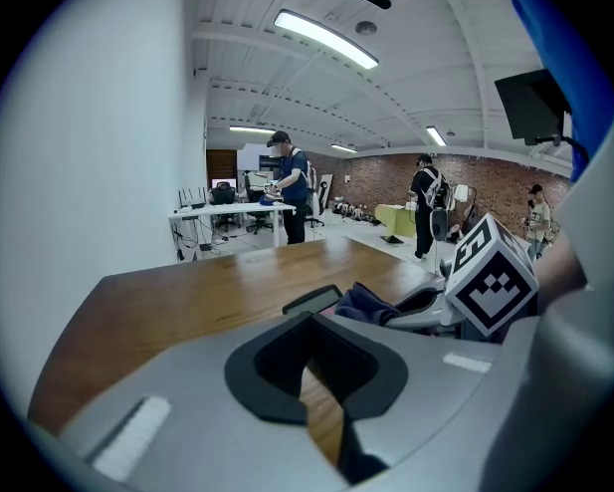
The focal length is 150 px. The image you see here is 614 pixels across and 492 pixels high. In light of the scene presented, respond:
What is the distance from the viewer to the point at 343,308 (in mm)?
218

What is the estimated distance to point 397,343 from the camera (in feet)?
0.199

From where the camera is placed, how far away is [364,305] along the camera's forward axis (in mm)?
209

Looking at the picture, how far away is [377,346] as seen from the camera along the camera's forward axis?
61 mm

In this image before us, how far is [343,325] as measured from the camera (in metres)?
0.090

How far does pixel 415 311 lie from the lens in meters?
0.156

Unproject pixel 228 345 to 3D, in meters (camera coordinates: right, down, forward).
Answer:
(-0.038, 0.048, 0.061)

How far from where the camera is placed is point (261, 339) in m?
0.069

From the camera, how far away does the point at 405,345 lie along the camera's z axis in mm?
58

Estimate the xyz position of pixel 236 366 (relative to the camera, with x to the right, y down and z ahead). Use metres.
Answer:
(-0.028, 0.048, 0.048)

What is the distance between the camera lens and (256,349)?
60 mm

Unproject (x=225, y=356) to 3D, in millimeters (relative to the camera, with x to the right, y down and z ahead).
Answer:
(-36, 48, 53)
